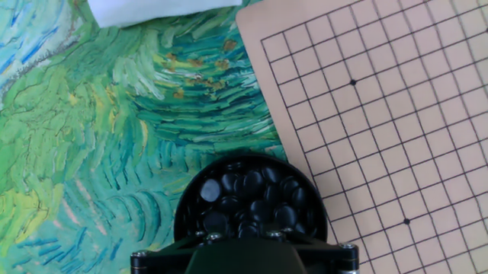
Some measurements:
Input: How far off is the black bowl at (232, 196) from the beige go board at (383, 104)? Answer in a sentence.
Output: Going straight from the beige go board at (383, 104) to the black bowl at (232, 196) covers 0.170 metres.
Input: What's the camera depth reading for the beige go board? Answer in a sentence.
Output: The beige go board has a depth from the camera of 0.334 metres.
